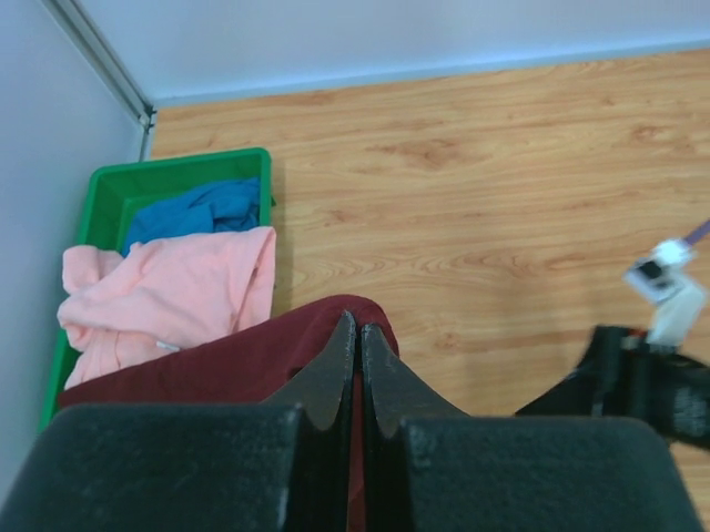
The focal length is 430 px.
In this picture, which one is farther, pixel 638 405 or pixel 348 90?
pixel 348 90

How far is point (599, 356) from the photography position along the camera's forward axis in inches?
12.29

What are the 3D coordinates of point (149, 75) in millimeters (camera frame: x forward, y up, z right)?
(690, 312, -344)

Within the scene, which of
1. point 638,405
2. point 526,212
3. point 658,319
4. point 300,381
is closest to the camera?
point 300,381

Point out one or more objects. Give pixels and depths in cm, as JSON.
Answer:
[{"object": "salmon-pink t-shirt", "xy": [168, 293], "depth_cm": 47.3}, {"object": "green plastic tray", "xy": [190, 166], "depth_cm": 58.7}, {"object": "blue t-shirt", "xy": [201, 210], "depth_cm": 56.2}]

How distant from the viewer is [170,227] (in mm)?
575

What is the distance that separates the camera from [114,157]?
663 millimetres

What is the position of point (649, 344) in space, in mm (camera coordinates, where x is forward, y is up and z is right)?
(307, -54, 205)

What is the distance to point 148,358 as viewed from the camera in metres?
0.452

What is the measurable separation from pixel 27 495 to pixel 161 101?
2.700ft

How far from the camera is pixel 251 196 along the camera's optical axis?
579 millimetres

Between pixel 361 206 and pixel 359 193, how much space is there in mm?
22

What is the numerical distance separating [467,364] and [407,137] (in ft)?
1.123

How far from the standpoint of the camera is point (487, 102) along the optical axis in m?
0.662

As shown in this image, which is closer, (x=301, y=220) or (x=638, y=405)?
(x=638, y=405)

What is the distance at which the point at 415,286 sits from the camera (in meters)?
0.548

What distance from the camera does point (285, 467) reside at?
3.2 centimetres

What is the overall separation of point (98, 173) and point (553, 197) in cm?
61.6
